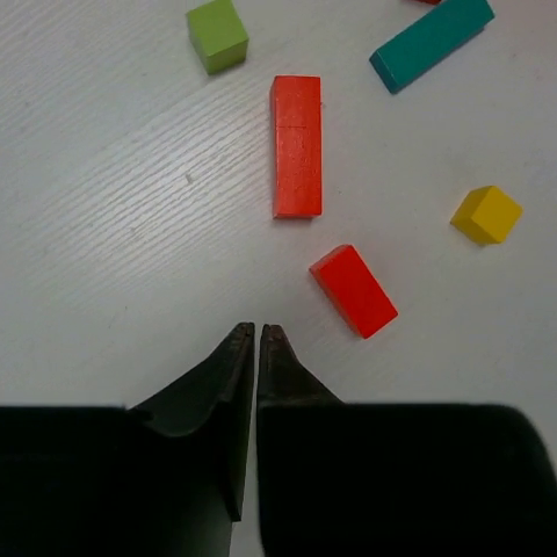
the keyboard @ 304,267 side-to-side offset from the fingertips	Not in frame
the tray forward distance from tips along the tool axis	Not in frame
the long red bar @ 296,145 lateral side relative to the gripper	Right
